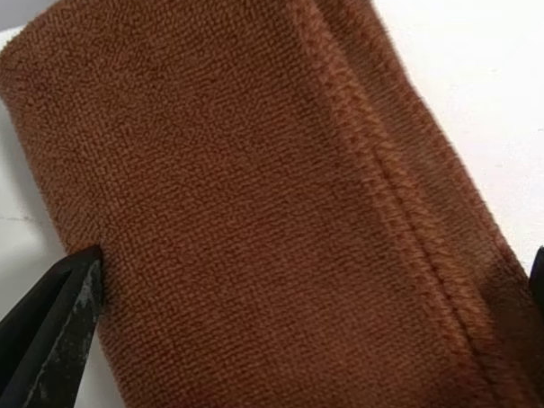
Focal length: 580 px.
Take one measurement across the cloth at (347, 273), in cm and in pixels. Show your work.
Actual size ~ 9.5 cm
Edge pixels: (113, 372), (490, 214)
Size in the image = sqrt((490 - 113)**2 + (372 - 214)**2) = 409 px
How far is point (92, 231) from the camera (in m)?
0.125
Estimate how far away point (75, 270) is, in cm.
11.3
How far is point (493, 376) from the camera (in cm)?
11.2
